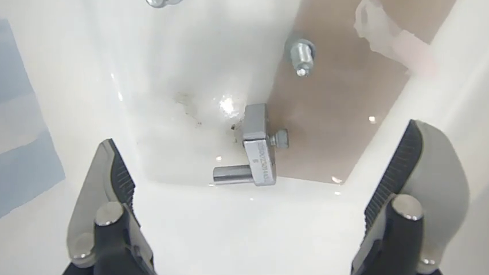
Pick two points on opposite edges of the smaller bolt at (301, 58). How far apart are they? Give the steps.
Actual span ≈ 1.6 cm
Endpoints: (301, 38), (301, 77)
Span in the image = 77 − 38 = 39 px
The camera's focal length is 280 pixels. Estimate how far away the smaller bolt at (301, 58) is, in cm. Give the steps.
Depth = focal length × actual span ÷ span in the image = 280 × 1.6 ÷ 39 = 11.5 cm
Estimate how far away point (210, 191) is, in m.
0.185
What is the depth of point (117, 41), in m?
0.118
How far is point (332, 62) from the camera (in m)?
0.125
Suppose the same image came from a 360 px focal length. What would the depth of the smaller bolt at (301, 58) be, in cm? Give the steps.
Depth = focal length × actual span ÷ span in the image = 360 × 1.6 ÷ 39 = 14.8 cm
